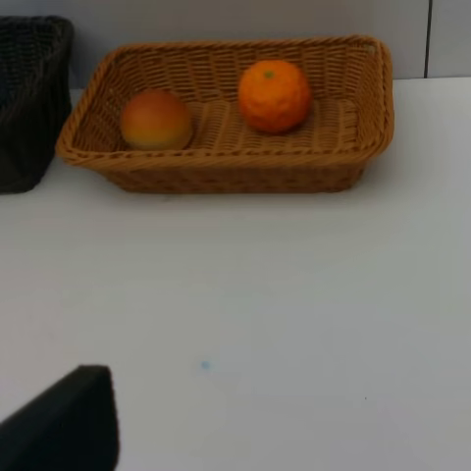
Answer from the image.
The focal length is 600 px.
fingertip-to-tan basket at [324, 156] distance: 381 millimetres
